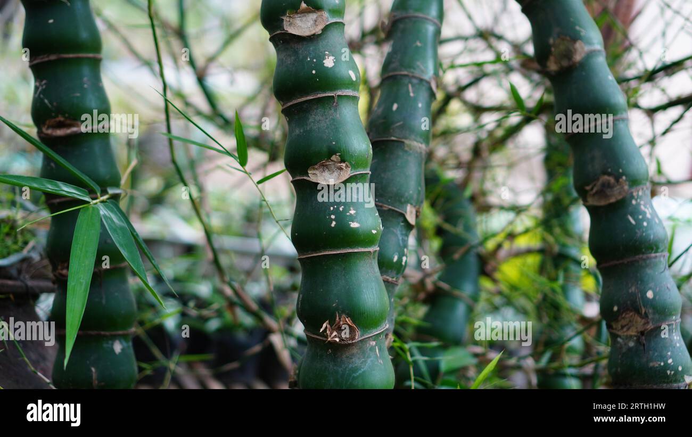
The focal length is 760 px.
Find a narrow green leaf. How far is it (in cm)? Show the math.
Location: (81, 272)
Endpoints: (66, 367), (90, 206)
Span in the image = sqrt((90 - 66)^2 + (367 - 206)^2) = 163 px
Physical span ≈ 11.5 cm
Depth = focal length * physical span / span in the image = 760 * 11.5 / 163 = 53.6 cm
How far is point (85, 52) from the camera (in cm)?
65.2
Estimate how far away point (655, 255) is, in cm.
61.0
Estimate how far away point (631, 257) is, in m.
0.611
